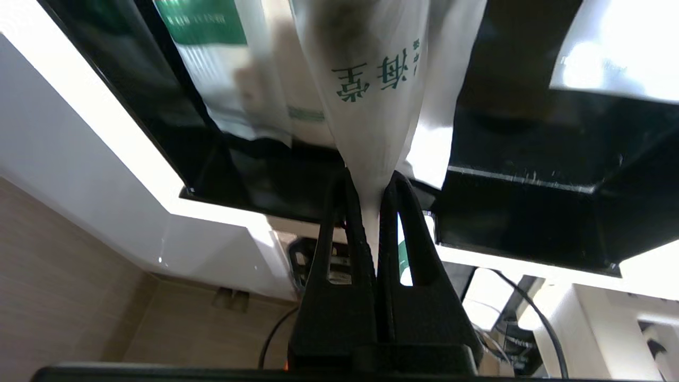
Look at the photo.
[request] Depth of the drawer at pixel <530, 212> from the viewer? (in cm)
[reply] 16.7
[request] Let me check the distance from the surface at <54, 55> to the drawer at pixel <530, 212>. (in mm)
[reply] 255
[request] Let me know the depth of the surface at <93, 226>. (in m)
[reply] 1.150
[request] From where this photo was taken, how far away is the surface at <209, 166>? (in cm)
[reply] 17.9
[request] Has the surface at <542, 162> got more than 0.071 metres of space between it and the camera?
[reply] Yes
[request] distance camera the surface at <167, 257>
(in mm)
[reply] 1220
